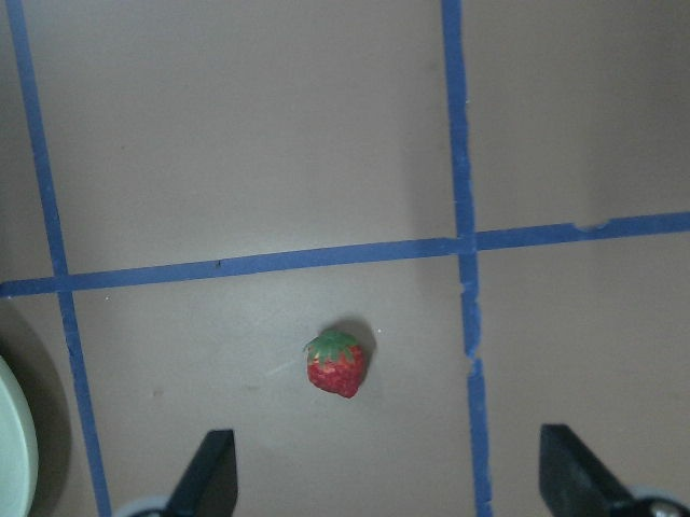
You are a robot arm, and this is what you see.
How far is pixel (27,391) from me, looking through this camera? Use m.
Maybe 0.312m.
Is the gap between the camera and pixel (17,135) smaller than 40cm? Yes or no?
Yes
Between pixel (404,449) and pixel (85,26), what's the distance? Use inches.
About 11.6in apart.
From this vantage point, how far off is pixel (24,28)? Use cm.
28.0cm, roughly.
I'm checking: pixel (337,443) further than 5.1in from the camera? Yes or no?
Yes
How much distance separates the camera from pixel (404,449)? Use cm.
28.4cm.
